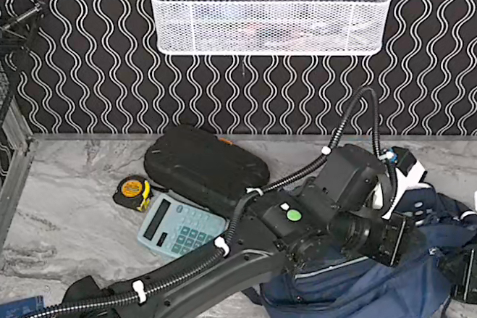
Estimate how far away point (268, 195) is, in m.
0.627
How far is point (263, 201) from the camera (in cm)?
59.2
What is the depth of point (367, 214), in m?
0.656
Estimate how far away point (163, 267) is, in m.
0.526
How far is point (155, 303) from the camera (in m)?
0.489
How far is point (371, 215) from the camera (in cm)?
67.1
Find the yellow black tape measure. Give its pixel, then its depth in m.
(135, 192), 1.090 m
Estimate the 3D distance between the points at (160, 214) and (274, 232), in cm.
53.0
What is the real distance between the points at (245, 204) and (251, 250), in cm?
6.6
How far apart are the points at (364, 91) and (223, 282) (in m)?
0.269
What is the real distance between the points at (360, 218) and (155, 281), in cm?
27.3
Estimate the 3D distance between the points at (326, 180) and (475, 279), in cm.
20.1
